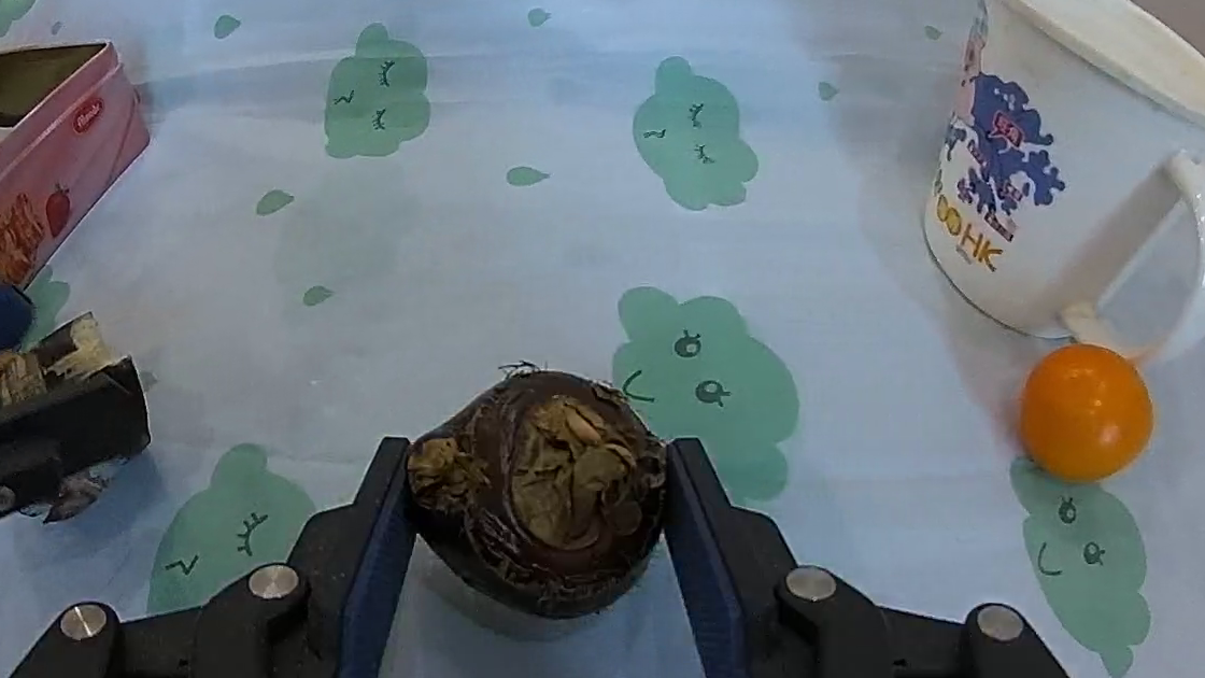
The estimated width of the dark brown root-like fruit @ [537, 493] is 0.040 metres.
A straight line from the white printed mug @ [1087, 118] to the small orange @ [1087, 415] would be 0.072 metres long.
